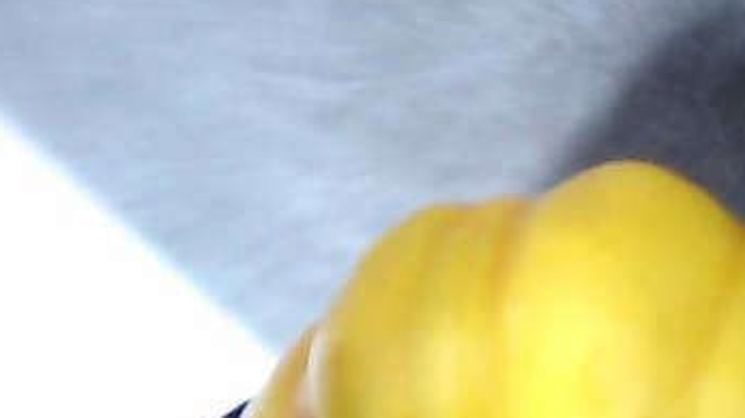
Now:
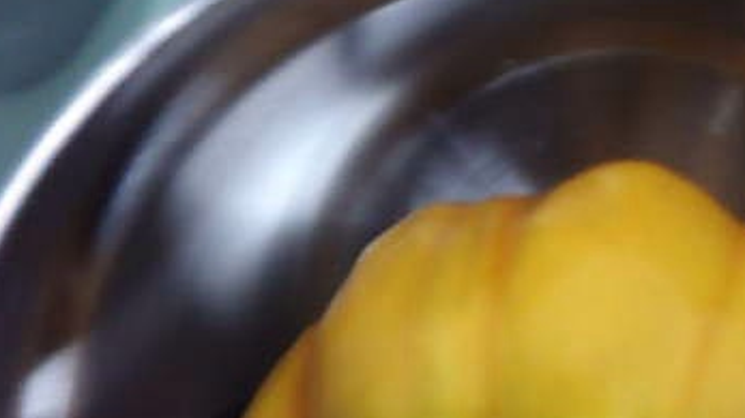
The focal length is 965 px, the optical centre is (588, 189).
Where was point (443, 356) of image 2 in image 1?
moved
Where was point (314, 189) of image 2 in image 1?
out of view
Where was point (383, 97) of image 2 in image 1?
out of view
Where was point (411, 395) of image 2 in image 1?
moved
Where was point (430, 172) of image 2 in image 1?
out of view
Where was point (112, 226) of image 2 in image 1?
out of view
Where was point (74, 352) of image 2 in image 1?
out of view
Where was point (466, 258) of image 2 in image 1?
moved
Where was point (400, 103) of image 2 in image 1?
out of view
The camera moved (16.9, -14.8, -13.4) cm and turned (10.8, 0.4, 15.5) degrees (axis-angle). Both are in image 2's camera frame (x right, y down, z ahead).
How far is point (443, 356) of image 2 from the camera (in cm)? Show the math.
In image 1: it moved, so can't triangulate
Depth ≈ 7.9 cm
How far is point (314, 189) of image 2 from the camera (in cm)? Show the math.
In image 1: out of view, so can't triangulate
Depth ≈ 15.7 cm
